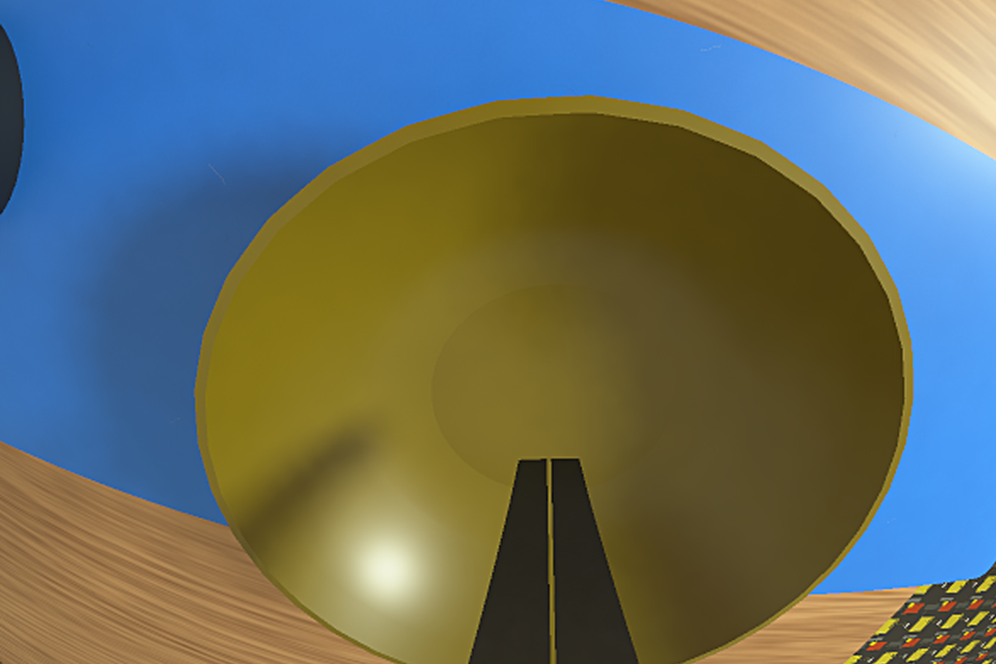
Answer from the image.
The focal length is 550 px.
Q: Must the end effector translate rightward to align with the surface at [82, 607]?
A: No
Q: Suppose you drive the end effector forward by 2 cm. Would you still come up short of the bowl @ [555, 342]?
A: Yes
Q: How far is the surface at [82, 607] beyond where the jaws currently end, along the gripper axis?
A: 3.1 cm
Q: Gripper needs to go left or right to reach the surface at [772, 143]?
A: Right
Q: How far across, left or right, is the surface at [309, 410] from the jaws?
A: Left by 6.8 cm
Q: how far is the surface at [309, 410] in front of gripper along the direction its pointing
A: 1.8 cm
